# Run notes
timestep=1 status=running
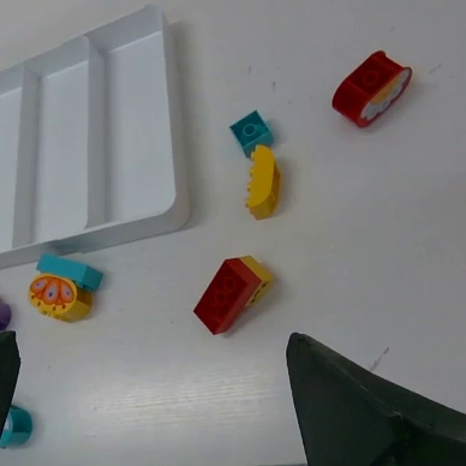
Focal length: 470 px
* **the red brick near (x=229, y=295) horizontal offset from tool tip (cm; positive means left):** -5.8
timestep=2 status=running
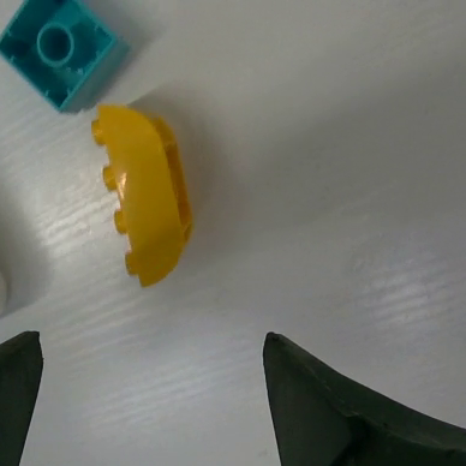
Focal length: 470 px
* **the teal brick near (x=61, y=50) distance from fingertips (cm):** 10.6
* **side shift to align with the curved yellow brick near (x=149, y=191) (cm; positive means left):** +0.1
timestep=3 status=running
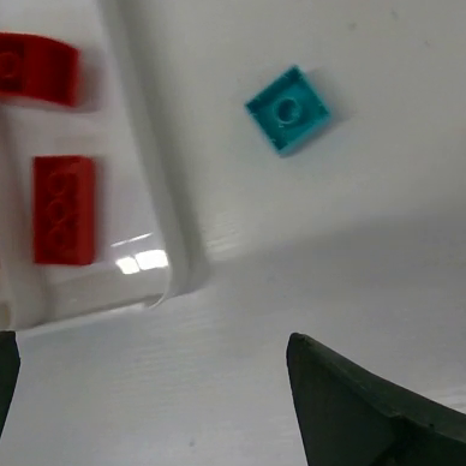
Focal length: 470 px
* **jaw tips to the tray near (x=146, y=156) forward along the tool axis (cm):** 15.9
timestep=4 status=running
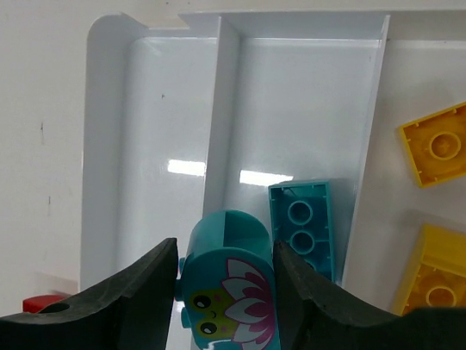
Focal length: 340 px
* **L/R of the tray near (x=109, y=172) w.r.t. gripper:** left
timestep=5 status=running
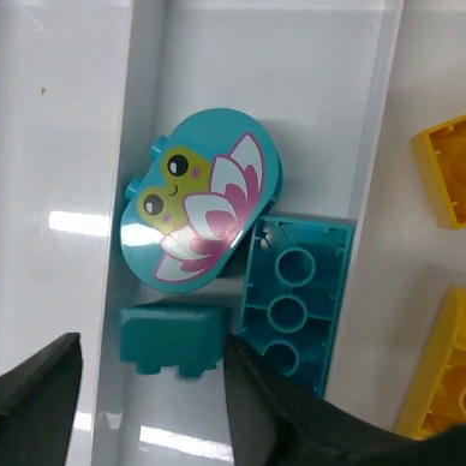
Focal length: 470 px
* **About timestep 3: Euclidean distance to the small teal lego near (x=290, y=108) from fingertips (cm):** 15.9
